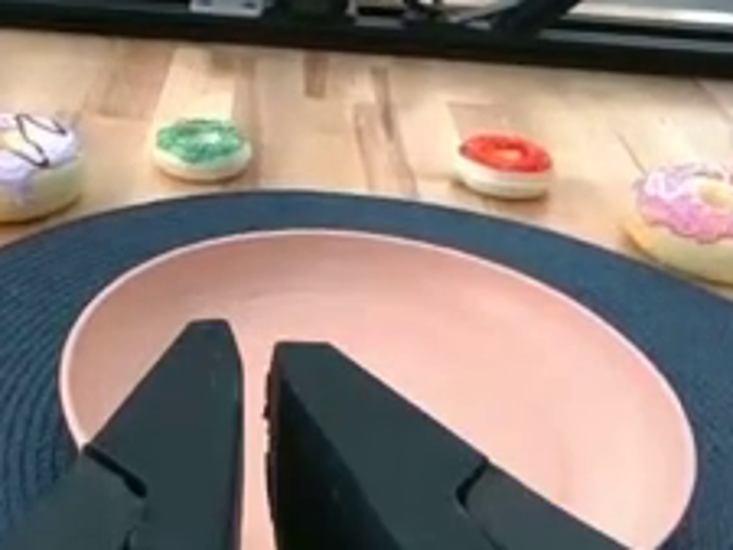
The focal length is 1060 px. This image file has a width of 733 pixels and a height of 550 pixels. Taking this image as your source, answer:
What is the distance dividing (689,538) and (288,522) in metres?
0.294

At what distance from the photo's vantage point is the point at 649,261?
0.545 m

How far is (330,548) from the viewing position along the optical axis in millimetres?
83

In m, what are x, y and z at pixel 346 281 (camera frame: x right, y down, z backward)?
(-0.010, 0.002, -0.434)

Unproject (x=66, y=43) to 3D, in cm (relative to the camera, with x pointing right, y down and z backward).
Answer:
(-21.6, -16.7, -72.9)

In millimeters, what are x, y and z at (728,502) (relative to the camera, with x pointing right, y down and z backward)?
(115, 74, -381)

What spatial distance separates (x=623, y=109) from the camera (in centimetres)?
72.7

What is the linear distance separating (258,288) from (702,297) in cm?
20.7

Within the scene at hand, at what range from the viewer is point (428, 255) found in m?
0.437

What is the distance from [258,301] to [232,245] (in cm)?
2.4

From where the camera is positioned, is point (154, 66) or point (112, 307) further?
point (154, 66)

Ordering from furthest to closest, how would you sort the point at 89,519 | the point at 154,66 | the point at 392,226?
the point at 154,66 → the point at 392,226 → the point at 89,519

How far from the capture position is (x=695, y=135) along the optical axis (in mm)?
699

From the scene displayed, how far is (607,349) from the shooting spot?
39.2 cm

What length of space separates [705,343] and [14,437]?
0.283 meters

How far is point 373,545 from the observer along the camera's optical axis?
7.3 cm

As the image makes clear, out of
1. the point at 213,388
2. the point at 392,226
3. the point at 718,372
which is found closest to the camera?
the point at 213,388

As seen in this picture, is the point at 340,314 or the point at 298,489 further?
the point at 340,314

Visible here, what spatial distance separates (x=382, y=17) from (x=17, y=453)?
21.75 inches

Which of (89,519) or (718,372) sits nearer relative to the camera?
(89,519)

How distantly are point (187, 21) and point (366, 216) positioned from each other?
32.5 centimetres

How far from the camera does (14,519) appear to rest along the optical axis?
1.042ft

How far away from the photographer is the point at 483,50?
31.48 inches
